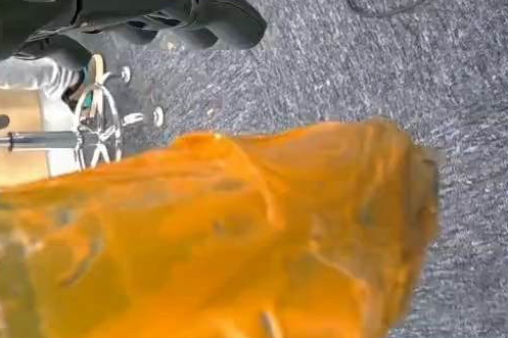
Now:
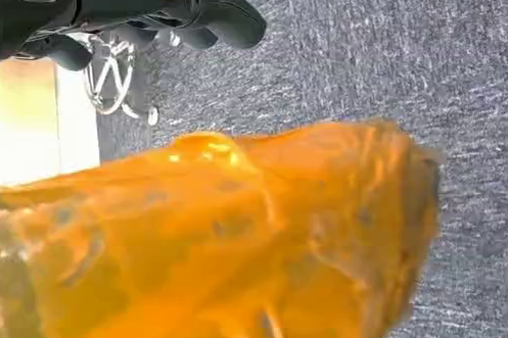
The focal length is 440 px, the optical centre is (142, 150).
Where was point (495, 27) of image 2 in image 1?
[438, 73]
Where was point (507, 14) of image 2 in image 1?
[445, 62]
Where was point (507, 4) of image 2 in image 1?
[443, 53]
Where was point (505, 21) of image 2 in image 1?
[445, 68]
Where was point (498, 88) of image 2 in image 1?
[454, 126]
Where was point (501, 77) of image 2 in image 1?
[454, 116]
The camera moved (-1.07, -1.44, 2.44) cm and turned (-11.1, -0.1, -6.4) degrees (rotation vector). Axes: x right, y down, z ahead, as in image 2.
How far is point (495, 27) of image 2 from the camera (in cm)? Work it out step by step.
In image 1: (438, 73)
Lens distortion: too large to triangulate
Estimated depth ~ 41.3 cm
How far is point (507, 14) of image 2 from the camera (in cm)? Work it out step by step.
In image 1: (445, 62)
Lens distortion: too large to triangulate
Estimated depth ~ 40.5 cm
